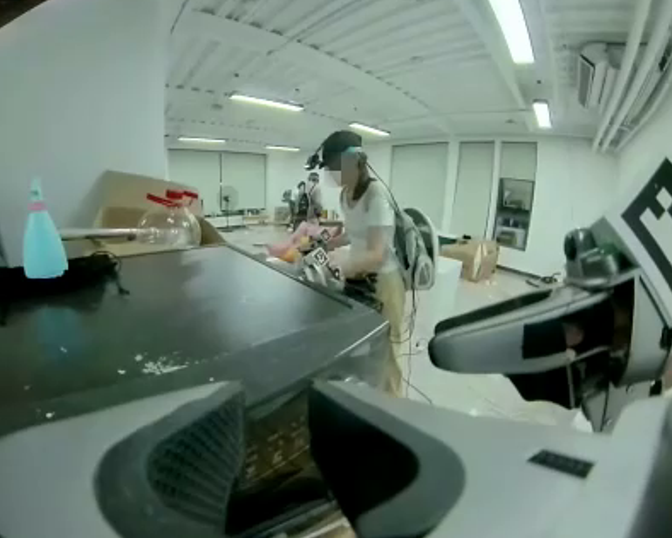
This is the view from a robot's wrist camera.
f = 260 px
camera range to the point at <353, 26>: 188 cm.
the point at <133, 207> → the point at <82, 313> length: 110 cm.
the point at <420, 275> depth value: 131 cm.
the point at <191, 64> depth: 222 cm.
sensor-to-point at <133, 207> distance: 101 cm.
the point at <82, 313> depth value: 23 cm.
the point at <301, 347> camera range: 25 cm.
